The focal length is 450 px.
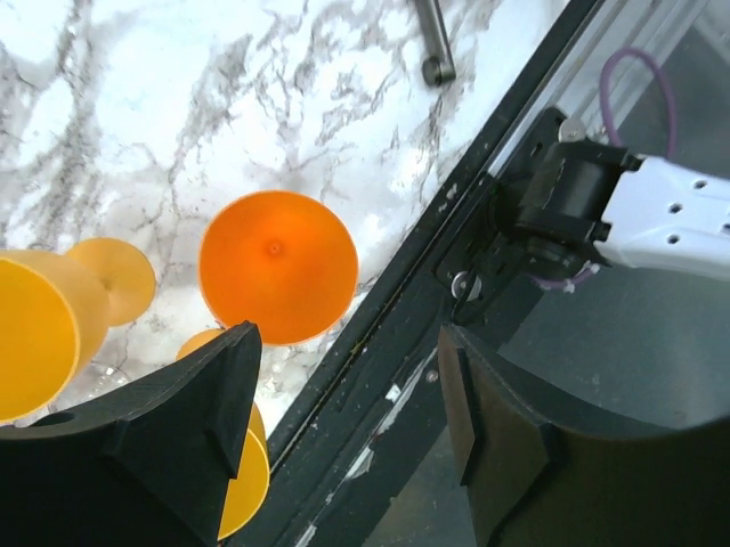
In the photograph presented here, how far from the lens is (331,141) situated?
39.0 cm

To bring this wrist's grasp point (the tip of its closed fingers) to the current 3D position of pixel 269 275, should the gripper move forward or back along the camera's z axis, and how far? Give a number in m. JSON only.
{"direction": "forward", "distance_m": 0.132}

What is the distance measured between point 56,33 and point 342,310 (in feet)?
1.012

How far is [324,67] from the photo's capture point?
37.8cm

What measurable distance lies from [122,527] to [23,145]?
0.377m

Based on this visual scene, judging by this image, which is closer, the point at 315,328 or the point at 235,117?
the point at 315,328

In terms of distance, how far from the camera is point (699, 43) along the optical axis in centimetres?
45.4

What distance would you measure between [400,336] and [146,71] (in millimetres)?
315

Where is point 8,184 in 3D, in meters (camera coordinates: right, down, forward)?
(-0.277, -0.073, 0.340)

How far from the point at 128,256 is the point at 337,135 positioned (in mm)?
203

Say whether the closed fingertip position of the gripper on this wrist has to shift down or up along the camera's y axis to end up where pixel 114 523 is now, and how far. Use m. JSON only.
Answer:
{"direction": "down", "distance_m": 0.019}

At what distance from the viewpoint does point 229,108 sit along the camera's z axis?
14.45 inches

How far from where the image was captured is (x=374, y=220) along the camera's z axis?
0.411 metres

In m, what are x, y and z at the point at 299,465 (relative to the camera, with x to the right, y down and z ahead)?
(-0.068, 0.183, 0.437)

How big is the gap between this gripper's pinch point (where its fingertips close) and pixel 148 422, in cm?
8.0

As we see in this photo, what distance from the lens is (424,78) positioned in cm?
39.5

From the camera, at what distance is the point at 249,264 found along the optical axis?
272mm

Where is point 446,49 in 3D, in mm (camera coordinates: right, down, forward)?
(65, -193, 373)

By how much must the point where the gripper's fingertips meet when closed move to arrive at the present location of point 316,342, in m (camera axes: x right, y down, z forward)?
(-0.042, 0.040, 0.269)

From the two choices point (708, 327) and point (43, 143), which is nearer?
point (43, 143)

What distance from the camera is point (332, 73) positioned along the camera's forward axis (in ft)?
1.248

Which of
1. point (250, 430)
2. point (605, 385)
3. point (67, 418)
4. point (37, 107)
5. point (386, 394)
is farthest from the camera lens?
point (605, 385)

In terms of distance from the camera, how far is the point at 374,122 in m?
0.396

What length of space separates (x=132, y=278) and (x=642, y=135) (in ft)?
1.672

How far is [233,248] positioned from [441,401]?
0.289 meters

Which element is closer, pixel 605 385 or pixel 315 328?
pixel 315 328

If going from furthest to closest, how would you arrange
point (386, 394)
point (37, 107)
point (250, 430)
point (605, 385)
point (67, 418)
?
point (605, 385) → point (386, 394) → point (37, 107) → point (250, 430) → point (67, 418)
